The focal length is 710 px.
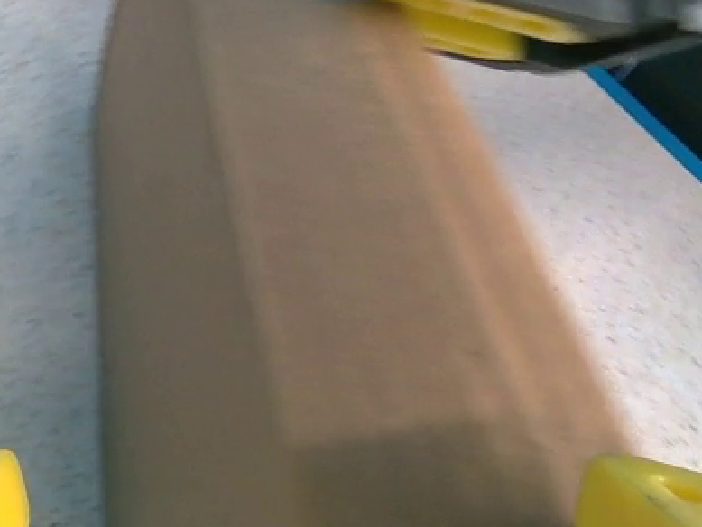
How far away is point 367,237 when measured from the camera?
13.1 cm

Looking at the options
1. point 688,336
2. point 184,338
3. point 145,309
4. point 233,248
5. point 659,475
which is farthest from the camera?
point 688,336

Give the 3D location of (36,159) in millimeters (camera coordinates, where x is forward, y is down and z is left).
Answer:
(326, -50, 152)

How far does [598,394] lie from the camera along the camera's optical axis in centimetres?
11.4

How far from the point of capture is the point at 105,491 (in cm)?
25.1

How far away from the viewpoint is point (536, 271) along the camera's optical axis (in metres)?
0.13

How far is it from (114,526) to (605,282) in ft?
1.20

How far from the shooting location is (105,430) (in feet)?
0.85

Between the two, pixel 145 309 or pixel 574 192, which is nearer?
pixel 145 309

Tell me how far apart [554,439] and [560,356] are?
0.046 feet

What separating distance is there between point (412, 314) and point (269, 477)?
3.7cm

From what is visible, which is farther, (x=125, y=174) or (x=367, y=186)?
(x=125, y=174)

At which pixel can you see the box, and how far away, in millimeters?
(291, 269), 130 millimeters

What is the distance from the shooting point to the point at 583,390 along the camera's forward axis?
114 mm

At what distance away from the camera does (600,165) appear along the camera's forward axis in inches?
23.55

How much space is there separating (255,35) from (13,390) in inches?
6.77

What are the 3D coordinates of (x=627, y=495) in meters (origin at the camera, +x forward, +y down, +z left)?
(0.085, 0.027, -0.032)

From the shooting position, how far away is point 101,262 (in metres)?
0.29
